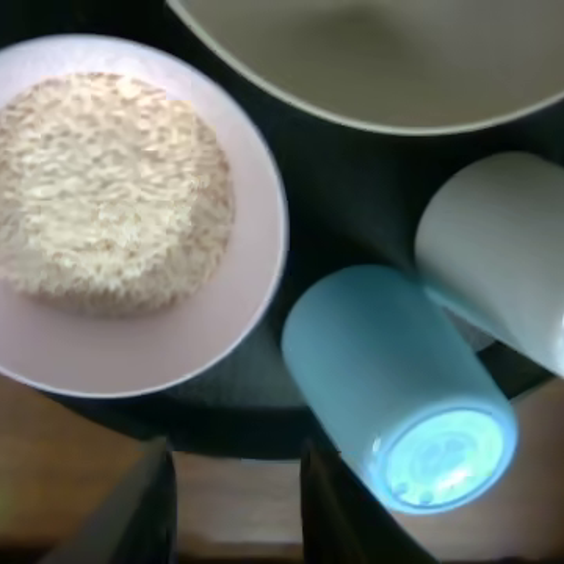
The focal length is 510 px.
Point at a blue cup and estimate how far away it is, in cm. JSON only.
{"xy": [398, 390], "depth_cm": 17.4}
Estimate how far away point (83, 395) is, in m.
0.180
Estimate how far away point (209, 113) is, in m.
0.171
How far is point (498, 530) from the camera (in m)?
0.325
